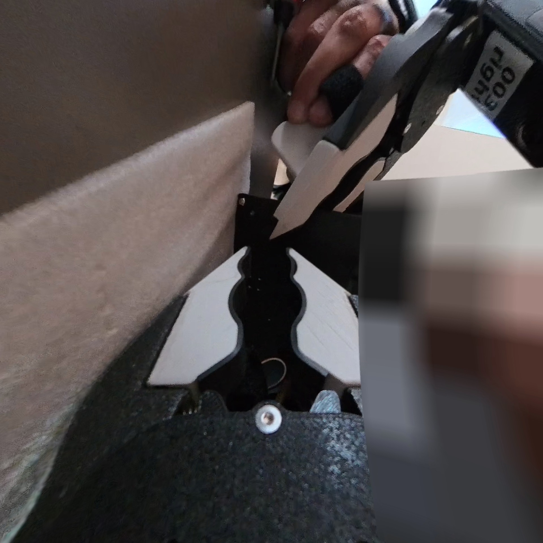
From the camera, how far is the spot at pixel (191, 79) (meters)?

That's 0.082 meters.

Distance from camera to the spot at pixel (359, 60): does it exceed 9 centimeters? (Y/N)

Y

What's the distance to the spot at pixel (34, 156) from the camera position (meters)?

I'd say 0.042 meters.

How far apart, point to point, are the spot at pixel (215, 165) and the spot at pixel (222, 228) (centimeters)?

Looks like 4.0 centimeters.

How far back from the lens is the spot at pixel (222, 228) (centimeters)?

I'd estimate 14.5 centimeters.

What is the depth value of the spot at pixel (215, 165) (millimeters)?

About 116 millimeters.

